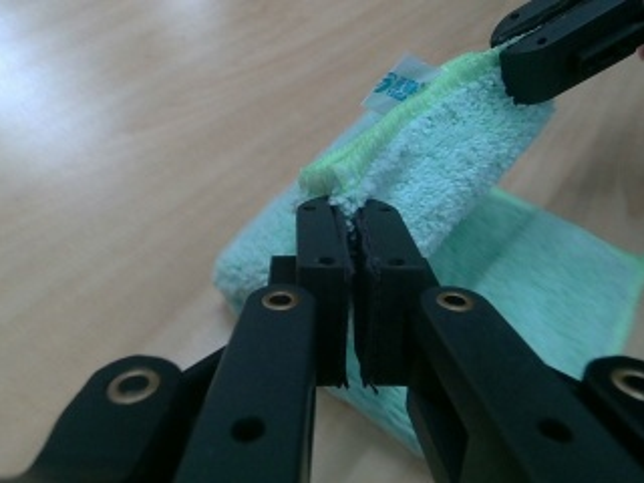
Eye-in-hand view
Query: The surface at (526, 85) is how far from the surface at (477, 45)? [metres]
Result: ~0.183 metres.
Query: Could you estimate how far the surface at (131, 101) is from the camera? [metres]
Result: ~0.251 metres.
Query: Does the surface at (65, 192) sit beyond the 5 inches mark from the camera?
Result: Yes.
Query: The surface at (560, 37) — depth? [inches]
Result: ~5.2 inches.
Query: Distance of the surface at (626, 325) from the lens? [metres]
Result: ~0.179 metres.
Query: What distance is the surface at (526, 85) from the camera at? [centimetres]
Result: ~14.3 centimetres.
